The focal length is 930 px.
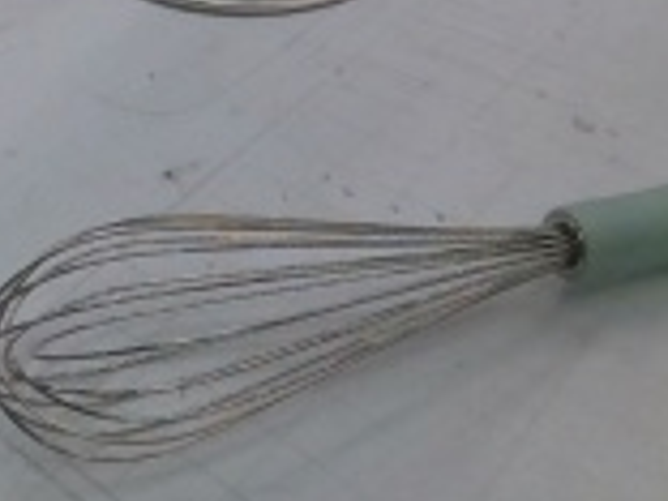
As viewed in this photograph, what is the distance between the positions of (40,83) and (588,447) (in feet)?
0.737

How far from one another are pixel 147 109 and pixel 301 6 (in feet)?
0.298

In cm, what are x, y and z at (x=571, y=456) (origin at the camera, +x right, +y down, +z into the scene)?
(5.7, 5.0, 24.6)

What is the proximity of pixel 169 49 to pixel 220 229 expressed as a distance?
0.104 m

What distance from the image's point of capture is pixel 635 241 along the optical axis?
0.273 m

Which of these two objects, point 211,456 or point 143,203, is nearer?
point 211,456

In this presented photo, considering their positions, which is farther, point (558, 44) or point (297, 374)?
point (558, 44)

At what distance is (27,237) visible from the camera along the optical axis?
0.923 feet

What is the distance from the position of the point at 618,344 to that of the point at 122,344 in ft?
0.450

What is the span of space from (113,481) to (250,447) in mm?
35

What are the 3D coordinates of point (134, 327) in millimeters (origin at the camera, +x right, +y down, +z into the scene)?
(-57, 22, 260)

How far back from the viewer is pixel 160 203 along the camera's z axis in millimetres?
297

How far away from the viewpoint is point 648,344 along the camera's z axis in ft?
0.900

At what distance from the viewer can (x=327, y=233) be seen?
29.4cm

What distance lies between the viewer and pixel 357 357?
26.1 centimetres

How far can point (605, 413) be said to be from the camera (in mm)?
257

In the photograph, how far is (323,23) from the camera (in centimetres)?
37.9

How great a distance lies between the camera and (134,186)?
302 mm

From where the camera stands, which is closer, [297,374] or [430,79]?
[297,374]

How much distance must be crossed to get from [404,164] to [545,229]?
0.203ft

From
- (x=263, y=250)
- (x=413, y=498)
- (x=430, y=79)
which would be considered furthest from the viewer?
(x=430, y=79)

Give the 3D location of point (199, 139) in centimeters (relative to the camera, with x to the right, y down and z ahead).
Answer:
(-4.8, -3.9, 32.2)

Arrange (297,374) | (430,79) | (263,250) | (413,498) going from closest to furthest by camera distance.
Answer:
(413,498)
(297,374)
(263,250)
(430,79)
